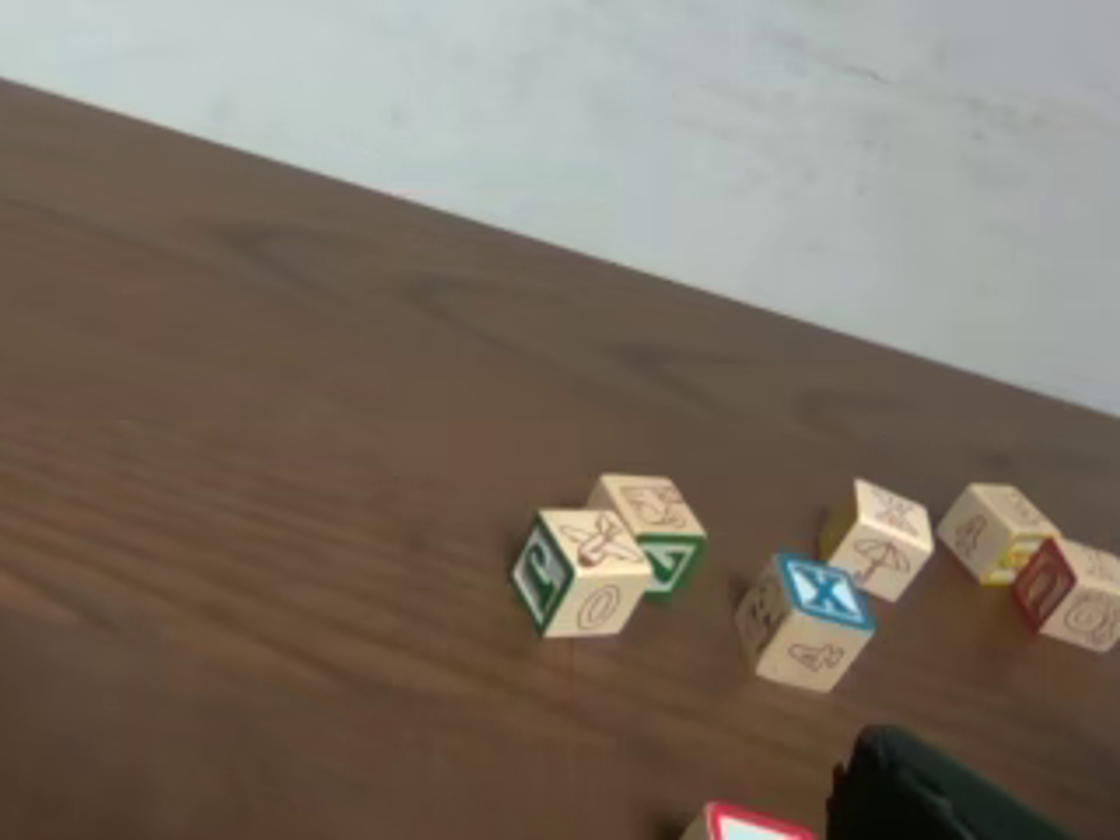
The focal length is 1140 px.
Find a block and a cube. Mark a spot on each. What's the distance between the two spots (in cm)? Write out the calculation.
Block: pixel (876, 540), depth ~ 42.5 cm
Cube: pixel (638, 498), depth ~ 39.0 cm
Offset in the image plane ~ 9.9 cm
Depth offset = 42.5 - 39.0 = 3.5 cm
Distance = sqrt(offset in the image plane**2 + depth offset**2) = sqrt(9.9**2 + 3.5**2) = 10.5 cm
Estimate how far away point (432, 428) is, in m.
0.441
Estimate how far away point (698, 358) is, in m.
0.564
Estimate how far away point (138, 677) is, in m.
0.301
